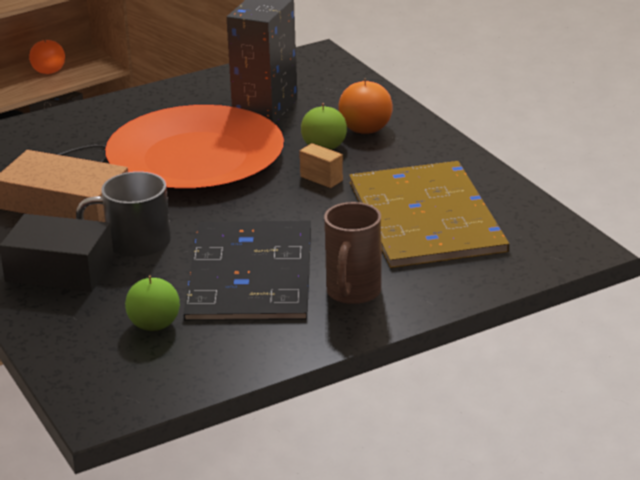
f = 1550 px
Prompt: Report the depth difference of pixel x=540, y=87 with respect to the book seen at x=429, y=214. Tell me briefly.
Response: Pixel x=540, y=87 is farther by 8.2 feet.

Prompt: From the camera, how far is the box seen at x=263, y=57? Tell me briefly.
Response: It's 7.4 feet away.

Prompt: Find the depth of the block seen at x=321, y=165. Tell me briefly.
Response: Roughly 7.0 feet.

Prompt: Please report the distance between the lens and pixel x=250, y=316. Tell me briefly.
Response: Looks like 6.2 feet.

Prompt: Which is closest to the camera between pixel x=320, y=291 and pixel x=464, y=138? Tell me briefly.
Response: Pixel x=320, y=291 is nearer the lens.

Prompt: Tell me the distance from the camera to pixel x=50, y=174. Tell me briefly.
Response: Its depth is about 6.9 feet.

Prompt: Is distance camera to pixel x=94, y=184 smaller than 10 feet?
Response: Yes

Prompt: In three-dimensional space, how far apart are the block seen at x=321, y=165 and pixel x=50, y=174? Tell me briefly.
Response: 1.2 feet

